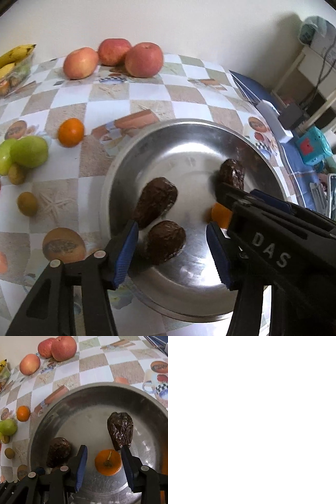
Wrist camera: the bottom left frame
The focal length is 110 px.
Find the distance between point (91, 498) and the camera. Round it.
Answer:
I'd say 14 cm.
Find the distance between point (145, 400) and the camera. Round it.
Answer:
I'd say 14 cm.
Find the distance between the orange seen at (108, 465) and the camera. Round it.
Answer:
I'd say 12 cm.
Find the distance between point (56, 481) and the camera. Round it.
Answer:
I'd say 7 cm.
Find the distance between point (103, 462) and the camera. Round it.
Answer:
I'd say 12 cm.
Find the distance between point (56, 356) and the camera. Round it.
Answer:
I'd say 26 cm.
